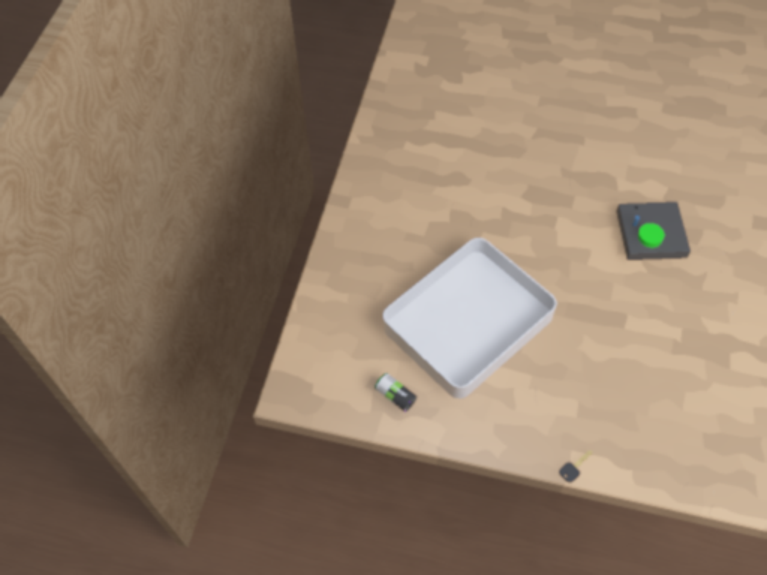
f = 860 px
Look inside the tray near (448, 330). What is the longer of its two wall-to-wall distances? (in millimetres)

184

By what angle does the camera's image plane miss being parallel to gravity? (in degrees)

59

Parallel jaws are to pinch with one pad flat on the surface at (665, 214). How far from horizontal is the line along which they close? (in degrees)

90

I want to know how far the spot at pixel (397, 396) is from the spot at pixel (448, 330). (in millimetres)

127

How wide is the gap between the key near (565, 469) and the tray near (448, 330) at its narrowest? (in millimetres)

144

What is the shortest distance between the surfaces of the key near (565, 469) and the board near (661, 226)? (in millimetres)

291

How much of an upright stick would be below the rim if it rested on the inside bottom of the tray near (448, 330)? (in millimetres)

33

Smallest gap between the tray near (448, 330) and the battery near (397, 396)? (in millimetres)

36

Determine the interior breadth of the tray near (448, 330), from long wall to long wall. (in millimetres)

147

